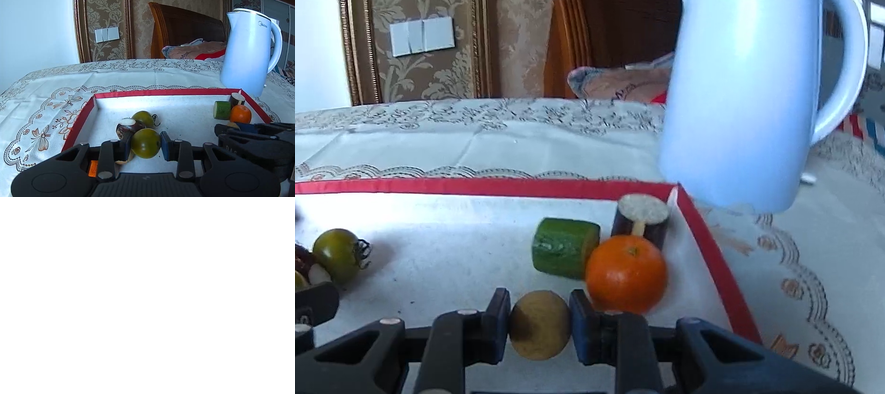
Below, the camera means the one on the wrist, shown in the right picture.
The real-world width of the green cucumber chunk at column 564, row 247 is close to 3.2 centimeters.
Out of the small brownish-yellow round fruit at column 540, row 331 and the green cucumber chunk at column 564, row 247, the one further from the camera is the green cucumber chunk.
Measured point to point, the green cucumber chunk at column 564, row 247 and the small brownish-yellow round fruit at column 540, row 331 are 7.4 centimeters apart.
